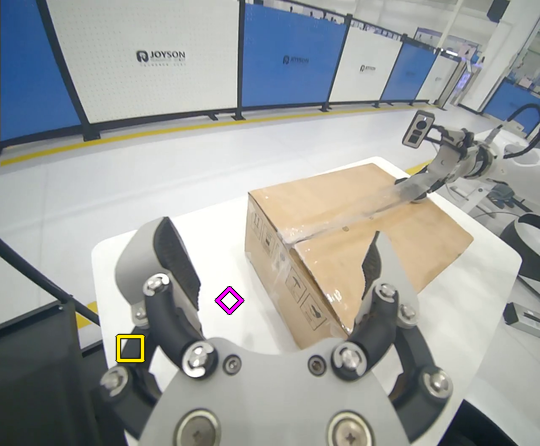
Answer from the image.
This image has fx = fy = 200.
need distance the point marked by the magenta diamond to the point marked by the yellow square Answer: 12.0 inches
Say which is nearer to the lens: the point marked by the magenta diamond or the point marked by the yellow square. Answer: The point marked by the yellow square
